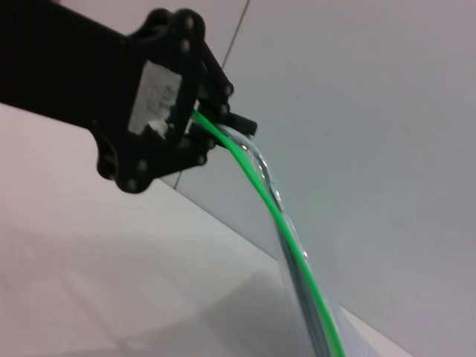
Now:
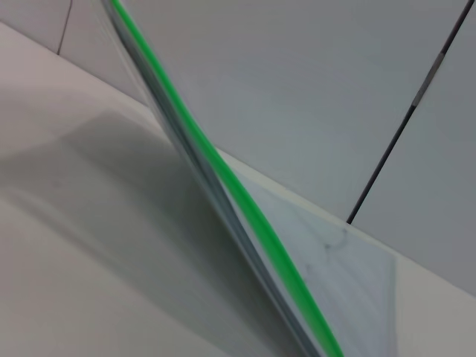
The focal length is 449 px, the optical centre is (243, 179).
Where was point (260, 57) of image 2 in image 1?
[377, 210]
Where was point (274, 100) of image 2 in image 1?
[391, 253]
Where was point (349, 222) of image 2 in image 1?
out of view
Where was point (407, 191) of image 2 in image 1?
out of view
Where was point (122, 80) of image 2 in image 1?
[233, 215]
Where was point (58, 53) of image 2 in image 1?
[175, 186]
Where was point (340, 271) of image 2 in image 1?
out of view
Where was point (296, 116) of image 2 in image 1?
[416, 272]
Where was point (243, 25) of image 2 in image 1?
[360, 178]
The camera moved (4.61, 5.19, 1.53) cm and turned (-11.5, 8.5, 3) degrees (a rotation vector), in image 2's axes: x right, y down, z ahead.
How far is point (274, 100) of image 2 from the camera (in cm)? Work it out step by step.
In image 1: (391, 253)
Lens distortion: small
Corrected for the turn = (391, 253) rotated by (11.5, -8.5, -3) degrees = (320, 155)
Shift in y = 155 - 100 = 55 px
Pixels from centre = 155 - 179 = -24 px
Depth = (focal length * move down - pixels from centre * move ahead) / shift = (449 * 5.19 - (-24) * 1.53) / 55 = (2330.31 - (-36.72)) / 55 = 2367.03 / 55 = 43.0 cm
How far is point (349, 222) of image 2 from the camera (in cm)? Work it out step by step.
In image 1: out of view, so can't triangulate
Depth ≈ 45.3 cm
